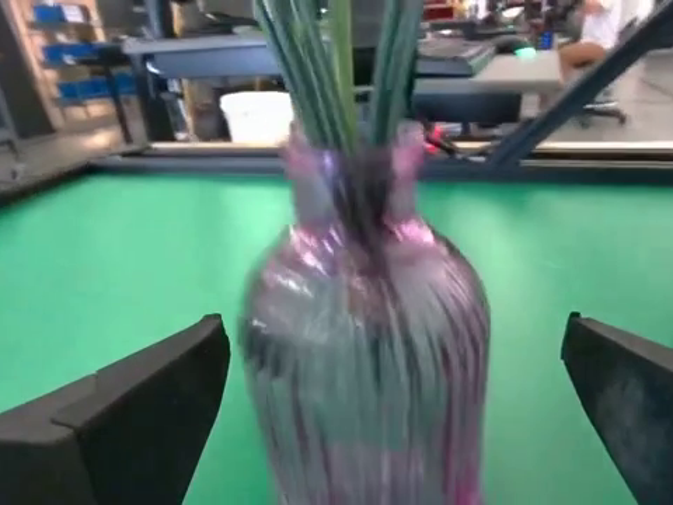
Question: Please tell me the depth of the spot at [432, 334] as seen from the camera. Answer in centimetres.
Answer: ~9.3 cm.

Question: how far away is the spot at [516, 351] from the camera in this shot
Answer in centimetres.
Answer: ~21.9 cm.

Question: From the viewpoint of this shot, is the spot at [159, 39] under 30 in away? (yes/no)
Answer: No.

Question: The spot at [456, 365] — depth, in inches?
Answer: ~3.8 in.

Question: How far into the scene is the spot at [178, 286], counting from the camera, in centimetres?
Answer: ~30.9 cm.

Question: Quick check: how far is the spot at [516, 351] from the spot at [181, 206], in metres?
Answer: ~0.352 m.

